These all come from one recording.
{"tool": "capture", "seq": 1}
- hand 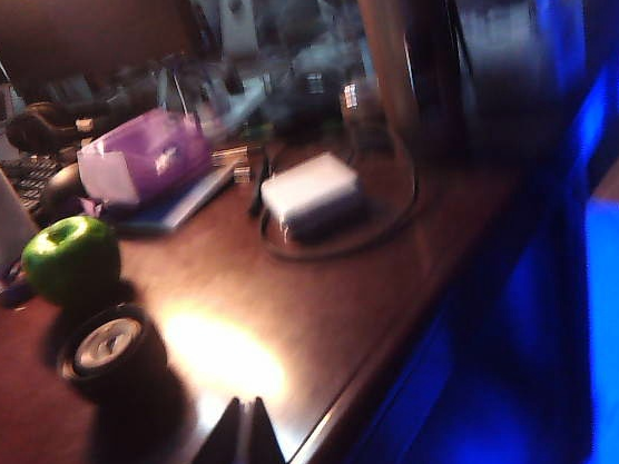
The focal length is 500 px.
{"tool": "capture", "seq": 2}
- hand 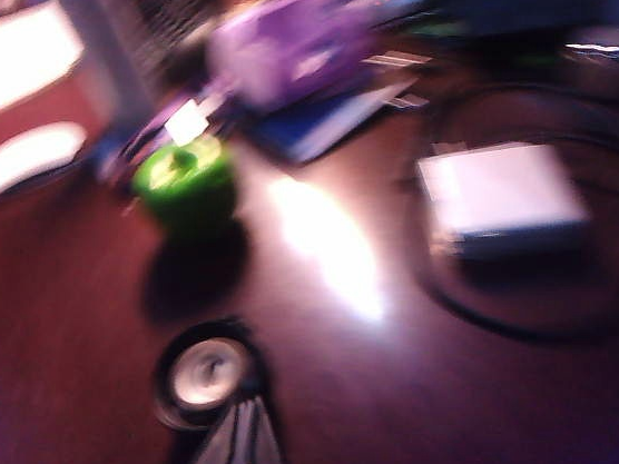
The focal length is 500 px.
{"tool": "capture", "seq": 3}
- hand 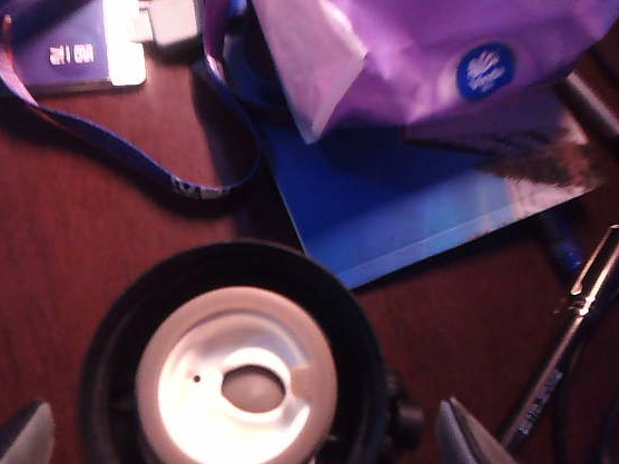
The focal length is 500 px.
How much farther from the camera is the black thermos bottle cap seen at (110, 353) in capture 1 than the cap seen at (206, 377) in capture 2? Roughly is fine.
0.04 m

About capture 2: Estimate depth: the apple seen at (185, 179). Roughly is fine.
0.36 m

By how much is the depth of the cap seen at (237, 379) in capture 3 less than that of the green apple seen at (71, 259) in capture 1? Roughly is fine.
0.32 m

